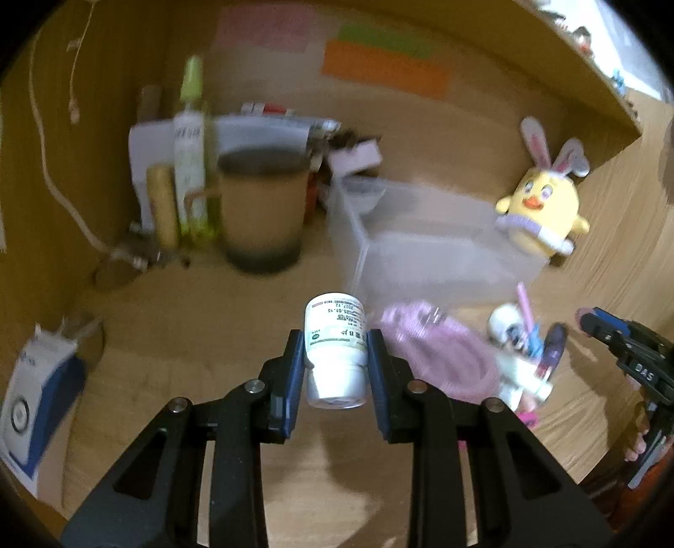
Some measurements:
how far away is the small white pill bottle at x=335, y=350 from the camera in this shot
Around 0.100 m
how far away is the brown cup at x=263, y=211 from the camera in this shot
Around 0.213 m
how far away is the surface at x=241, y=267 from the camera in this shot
Around 0.252 m
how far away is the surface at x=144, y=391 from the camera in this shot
Around 0.139 m
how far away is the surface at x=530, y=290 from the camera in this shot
Around 0.320 m
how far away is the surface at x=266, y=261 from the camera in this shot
Around 0.250 m
